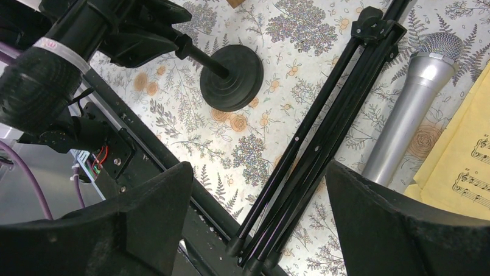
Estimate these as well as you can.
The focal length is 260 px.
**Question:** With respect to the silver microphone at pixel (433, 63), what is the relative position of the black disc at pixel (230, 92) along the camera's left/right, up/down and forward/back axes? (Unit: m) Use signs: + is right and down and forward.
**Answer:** [-0.230, +0.011, +0.137]

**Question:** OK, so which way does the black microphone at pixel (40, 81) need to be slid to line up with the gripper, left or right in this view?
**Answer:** right

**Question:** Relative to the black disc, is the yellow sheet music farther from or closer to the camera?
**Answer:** closer

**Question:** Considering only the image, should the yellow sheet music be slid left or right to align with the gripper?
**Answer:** left

